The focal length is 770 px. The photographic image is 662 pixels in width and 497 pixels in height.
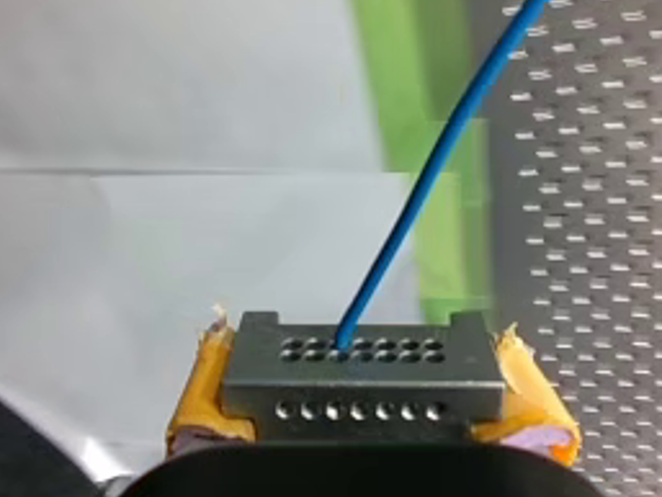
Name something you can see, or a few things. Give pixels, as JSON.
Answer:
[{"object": "blue cable", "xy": [467, 109]}, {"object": "grey connector", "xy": [361, 366]}]

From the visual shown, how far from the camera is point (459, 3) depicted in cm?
34.2

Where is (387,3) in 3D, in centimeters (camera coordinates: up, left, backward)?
(11.1, -2.6, -35.0)

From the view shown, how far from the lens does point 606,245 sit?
1.289ft

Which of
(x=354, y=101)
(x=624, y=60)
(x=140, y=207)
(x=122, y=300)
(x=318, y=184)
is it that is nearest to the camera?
(x=624, y=60)

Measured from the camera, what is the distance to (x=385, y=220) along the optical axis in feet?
1.37

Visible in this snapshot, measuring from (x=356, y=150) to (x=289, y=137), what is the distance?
3.6 centimetres

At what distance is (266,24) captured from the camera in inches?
14.68

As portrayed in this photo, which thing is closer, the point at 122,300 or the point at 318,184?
the point at 318,184

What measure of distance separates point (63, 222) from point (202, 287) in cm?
9.4

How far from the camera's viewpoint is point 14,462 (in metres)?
0.60

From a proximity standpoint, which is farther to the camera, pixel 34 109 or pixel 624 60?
pixel 34 109

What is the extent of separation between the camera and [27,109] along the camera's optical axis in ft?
1.45

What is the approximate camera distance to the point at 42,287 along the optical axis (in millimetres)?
523

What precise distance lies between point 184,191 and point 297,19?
127 millimetres

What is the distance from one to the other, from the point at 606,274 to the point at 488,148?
0.09 meters

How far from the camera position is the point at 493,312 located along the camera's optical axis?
17.02 inches

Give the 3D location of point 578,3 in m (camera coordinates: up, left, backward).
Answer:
(0.104, -0.106, -0.330)
